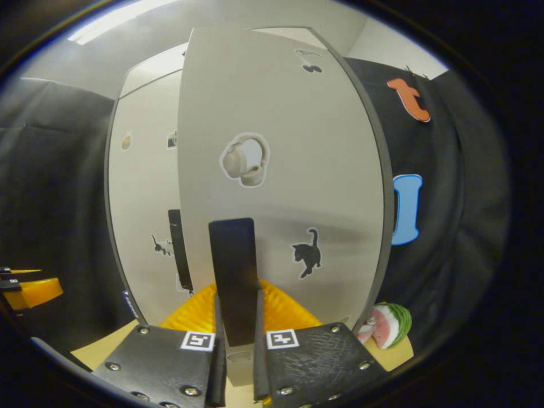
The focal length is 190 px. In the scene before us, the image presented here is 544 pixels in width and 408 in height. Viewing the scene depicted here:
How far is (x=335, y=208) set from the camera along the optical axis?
17.0 centimetres

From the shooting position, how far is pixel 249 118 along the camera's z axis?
0.494 feet

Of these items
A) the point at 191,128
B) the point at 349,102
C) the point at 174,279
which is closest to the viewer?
the point at 191,128

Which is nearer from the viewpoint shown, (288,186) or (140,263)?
(288,186)

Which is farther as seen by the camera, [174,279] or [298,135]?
[174,279]

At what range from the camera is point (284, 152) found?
0.520ft

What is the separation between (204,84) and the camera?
5.47 inches

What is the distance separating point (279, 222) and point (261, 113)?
0.385 ft

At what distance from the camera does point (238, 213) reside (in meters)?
0.155

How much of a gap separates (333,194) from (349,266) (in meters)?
0.093

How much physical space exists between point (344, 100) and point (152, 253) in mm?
377

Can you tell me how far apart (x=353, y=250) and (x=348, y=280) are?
4.2cm

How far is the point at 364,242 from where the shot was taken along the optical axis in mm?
181

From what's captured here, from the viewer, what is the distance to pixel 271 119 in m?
0.154

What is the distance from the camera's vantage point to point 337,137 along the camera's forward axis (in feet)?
0.545

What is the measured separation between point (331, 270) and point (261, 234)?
90 mm

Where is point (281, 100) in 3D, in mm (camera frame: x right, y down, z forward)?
(15, -116, 154)

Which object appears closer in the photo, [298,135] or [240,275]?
[240,275]

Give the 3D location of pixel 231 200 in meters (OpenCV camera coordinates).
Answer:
(-0.035, -0.003, 0.153)

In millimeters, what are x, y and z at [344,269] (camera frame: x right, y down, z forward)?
(84, 80, 179)

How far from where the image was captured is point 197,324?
7.2 cm

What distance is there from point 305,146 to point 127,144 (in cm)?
29.2

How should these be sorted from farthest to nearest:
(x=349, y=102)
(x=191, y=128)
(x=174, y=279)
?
(x=174, y=279) > (x=349, y=102) > (x=191, y=128)
